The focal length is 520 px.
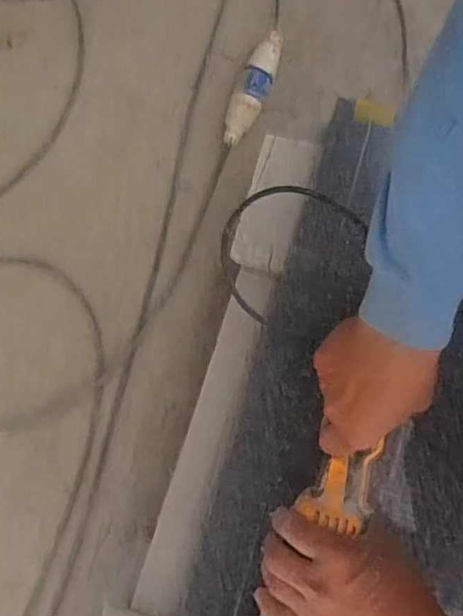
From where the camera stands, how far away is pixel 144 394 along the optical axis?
0.787 m

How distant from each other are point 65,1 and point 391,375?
0.870 meters

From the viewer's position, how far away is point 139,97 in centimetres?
86.0

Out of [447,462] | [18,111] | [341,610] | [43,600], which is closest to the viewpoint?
[341,610]

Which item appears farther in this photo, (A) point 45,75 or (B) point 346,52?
(A) point 45,75

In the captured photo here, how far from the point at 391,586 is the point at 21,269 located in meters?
0.664

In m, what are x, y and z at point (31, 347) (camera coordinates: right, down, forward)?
(-0.275, 0.043, 0.798)

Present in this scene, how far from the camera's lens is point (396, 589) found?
388 mm

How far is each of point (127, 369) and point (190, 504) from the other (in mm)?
238

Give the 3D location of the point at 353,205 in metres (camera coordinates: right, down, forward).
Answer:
(0.149, -0.127, 0.583)

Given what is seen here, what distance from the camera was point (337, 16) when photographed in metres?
0.796

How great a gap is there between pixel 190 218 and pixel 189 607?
0.493 m

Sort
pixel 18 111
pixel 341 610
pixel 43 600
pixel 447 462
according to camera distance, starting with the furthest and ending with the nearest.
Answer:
pixel 18 111 → pixel 43 600 → pixel 447 462 → pixel 341 610

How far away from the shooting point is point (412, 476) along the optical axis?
0.547m

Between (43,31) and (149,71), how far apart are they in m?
0.196

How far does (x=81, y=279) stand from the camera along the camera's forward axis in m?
0.814

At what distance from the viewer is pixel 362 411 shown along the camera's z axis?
1.260ft

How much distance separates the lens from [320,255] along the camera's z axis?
57.2 centimetres

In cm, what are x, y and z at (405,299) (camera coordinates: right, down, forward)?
(11.5, -0.9, 32.2)

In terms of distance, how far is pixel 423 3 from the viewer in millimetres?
854

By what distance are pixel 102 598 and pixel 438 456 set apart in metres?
0.468

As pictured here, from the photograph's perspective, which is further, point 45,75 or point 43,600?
point 45,75

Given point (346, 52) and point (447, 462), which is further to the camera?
point (346, 52)
